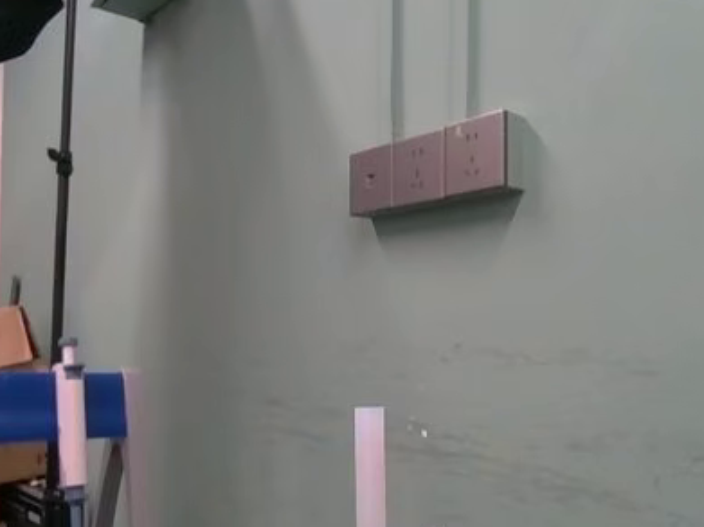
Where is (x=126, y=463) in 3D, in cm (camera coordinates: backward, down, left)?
(-70.4, 20.5, 23.1)

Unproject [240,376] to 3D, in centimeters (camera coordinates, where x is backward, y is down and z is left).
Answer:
(-123.6, 20.1, 19.7)

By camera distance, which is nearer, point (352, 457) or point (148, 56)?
point (352, 457)

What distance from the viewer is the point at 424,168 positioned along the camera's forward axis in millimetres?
894

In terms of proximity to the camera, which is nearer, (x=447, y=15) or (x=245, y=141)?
(x=447, y=15)

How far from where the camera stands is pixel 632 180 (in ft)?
2.340

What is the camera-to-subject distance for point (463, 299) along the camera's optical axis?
0.863 m

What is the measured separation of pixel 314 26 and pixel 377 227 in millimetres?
372

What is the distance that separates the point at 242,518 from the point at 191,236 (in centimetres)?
55.8

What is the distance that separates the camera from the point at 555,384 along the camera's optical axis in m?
0.755

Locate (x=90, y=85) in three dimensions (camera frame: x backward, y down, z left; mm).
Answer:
(-1927, -480, 706)

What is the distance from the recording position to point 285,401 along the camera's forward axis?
1128 mm

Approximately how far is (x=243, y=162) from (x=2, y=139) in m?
1.782

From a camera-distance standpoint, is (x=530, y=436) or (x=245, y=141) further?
(x=245, y=141)

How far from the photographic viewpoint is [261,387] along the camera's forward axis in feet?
3.878

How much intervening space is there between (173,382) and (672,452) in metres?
1.027

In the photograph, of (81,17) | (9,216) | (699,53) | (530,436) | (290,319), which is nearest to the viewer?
(699,53)

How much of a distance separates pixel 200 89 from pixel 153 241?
1.144ft

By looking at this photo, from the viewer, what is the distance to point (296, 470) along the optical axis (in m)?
1.092

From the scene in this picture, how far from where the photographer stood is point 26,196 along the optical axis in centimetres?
238.1

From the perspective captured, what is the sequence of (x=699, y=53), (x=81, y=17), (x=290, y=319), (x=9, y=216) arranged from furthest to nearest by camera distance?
(x=9, y=216), (x=81, y=17), (x=290, y=319), (x=699, y=53)

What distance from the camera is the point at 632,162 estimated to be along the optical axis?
0.715 metres

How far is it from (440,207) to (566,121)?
0.629 feet
